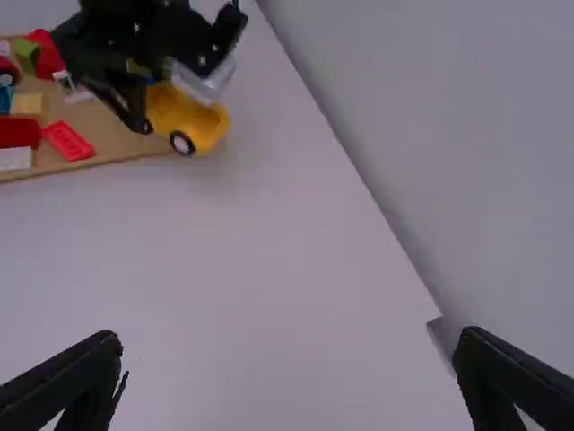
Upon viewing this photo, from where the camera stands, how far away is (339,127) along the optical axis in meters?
0.58

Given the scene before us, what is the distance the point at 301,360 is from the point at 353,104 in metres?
0.38

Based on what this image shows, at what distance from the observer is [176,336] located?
0.35 m

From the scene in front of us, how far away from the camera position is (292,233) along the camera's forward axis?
17.58 inches

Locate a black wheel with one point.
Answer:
[183, 143]

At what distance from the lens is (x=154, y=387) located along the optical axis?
325mm

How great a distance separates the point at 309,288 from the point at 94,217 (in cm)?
26.1

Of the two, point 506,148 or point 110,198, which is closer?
point 506,148

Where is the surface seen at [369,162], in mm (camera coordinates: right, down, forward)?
(124, -88, 538)

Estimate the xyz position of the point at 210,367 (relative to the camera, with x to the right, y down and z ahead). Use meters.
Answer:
(-0.076, 0.145, 0.344)

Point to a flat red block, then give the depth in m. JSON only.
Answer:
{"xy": [67, 141], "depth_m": 0.432}

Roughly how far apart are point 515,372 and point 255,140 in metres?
0.48

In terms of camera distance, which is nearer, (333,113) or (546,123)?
(546,123)

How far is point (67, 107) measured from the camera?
475 millimetres

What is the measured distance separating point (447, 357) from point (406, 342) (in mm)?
51

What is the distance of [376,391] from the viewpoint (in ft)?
1.20

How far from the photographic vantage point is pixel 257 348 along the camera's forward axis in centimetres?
36.2

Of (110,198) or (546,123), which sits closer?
(546,123)

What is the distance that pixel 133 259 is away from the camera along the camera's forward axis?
386 mm
